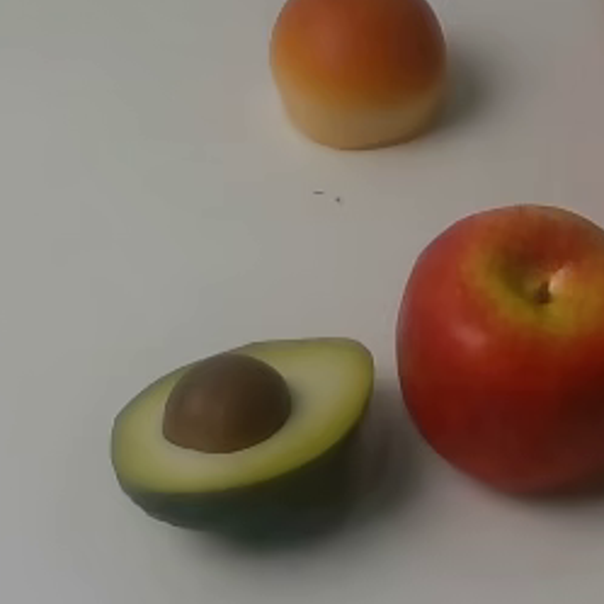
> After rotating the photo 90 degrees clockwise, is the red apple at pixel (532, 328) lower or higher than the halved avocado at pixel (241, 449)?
Lower
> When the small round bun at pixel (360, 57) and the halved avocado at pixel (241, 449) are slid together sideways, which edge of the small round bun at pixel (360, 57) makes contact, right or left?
Left
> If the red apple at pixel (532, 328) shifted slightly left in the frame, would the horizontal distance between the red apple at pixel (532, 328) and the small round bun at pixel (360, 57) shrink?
Yes
